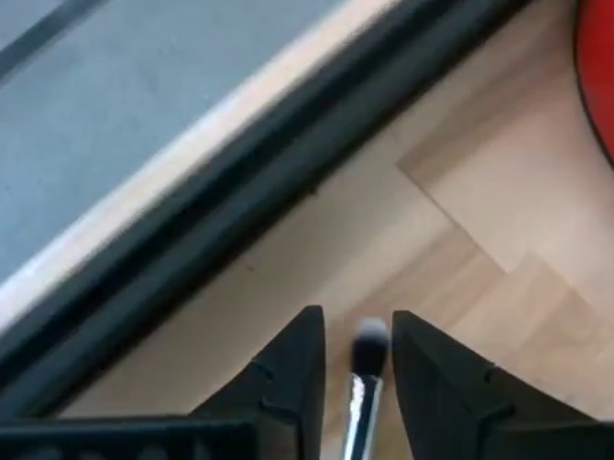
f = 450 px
The three-part move needed to put the fingertips on the brush is 0 cm right, 1 cm down and 1 cm forward.
